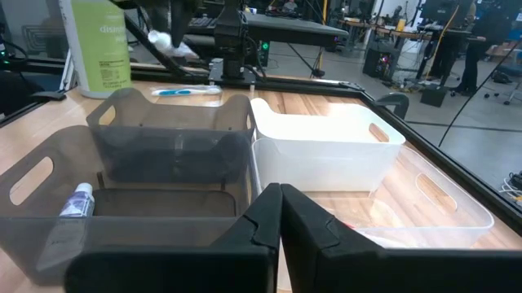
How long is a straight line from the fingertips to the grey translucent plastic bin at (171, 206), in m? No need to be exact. 0.23 m
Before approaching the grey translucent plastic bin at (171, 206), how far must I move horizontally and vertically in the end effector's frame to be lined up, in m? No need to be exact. 0.11 m to the left, then 0.12 m down
